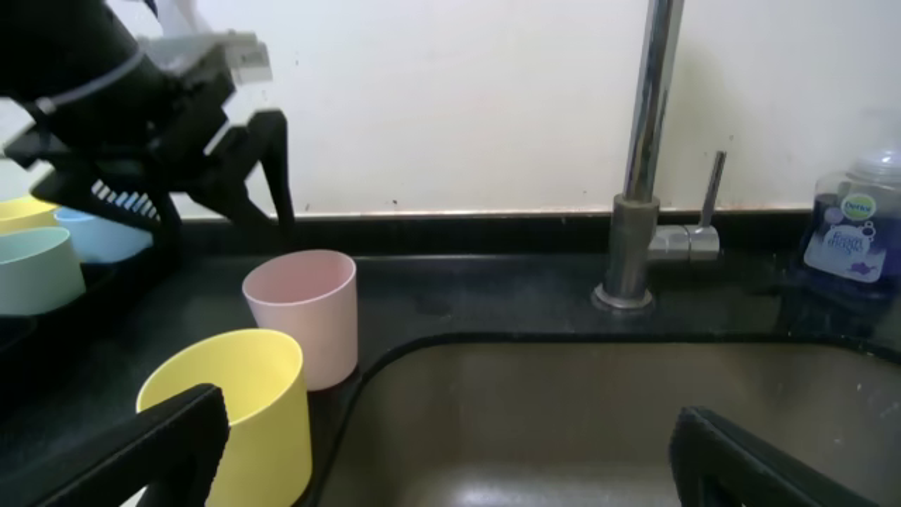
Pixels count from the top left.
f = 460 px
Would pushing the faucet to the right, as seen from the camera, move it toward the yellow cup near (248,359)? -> no
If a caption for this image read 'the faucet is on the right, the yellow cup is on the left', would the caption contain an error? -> no
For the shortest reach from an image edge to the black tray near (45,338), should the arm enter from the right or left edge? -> left
